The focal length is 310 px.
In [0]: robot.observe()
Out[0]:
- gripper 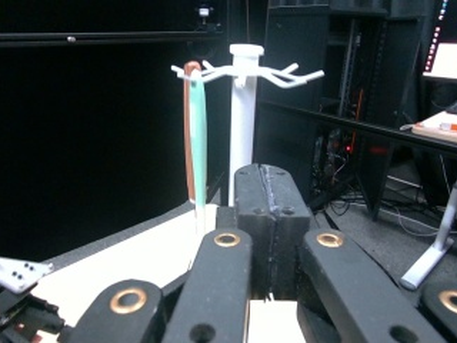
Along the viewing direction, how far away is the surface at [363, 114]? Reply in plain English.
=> 1.92 meters or so.
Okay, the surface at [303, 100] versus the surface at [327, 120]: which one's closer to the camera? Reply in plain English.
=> It looks like the surface at [327, 120] is nearer.
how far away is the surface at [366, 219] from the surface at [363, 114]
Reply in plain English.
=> Around 0.65 meters.
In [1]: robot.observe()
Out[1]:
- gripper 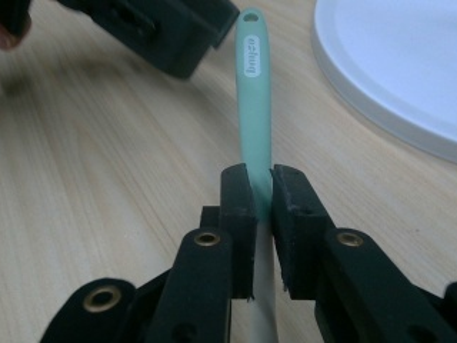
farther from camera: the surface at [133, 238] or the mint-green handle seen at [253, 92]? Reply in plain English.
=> The surface at [133, 238] is more distant.
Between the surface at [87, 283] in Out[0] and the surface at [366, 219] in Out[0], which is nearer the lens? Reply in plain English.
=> The surface at [87, 283] in Out[0].
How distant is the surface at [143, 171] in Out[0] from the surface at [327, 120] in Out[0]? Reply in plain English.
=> Close to 0.91 meters.
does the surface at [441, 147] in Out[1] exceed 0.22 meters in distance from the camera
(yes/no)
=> no
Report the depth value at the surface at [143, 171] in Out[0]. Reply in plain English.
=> 1.56 meters, roughly.
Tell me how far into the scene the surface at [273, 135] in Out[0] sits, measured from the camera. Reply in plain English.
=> I'd say 1.88 meters.
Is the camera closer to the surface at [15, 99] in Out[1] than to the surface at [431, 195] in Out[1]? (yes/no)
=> no
